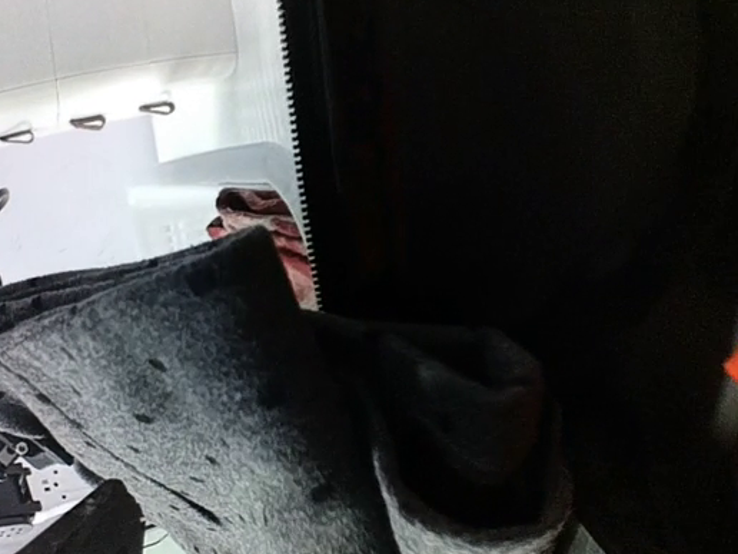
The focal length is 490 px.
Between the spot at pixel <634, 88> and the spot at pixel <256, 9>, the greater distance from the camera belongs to the spot at pixel <256, 9>.
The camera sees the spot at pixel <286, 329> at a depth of 0.08 metres.
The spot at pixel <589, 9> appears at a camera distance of 0.12 metres.
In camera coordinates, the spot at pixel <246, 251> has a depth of 0.08 metres.
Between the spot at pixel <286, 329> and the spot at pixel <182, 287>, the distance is 0.02 metres.
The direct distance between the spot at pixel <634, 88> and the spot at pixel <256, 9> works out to 0.30 metres.
